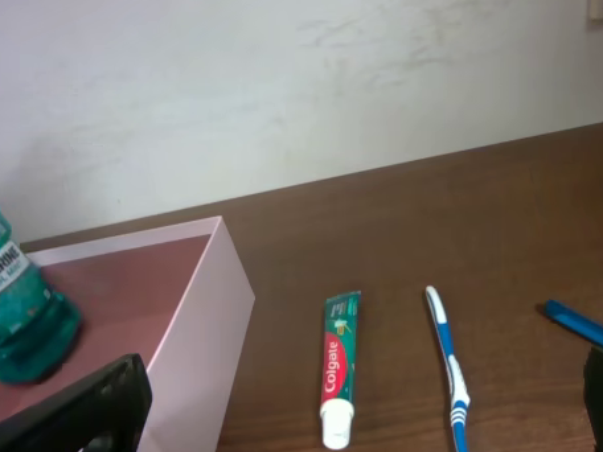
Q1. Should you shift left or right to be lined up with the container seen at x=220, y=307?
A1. left

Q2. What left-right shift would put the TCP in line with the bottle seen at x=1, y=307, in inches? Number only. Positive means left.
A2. 10.3

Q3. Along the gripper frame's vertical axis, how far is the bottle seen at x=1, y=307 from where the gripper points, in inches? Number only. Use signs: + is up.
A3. -4.7

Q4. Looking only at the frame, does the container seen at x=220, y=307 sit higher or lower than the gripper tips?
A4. higher

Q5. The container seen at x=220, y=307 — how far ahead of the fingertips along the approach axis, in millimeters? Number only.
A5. 194

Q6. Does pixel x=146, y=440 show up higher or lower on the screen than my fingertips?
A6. lower

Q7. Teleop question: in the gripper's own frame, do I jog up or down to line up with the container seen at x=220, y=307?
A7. down

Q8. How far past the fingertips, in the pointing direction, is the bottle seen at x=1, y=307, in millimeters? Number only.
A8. 185

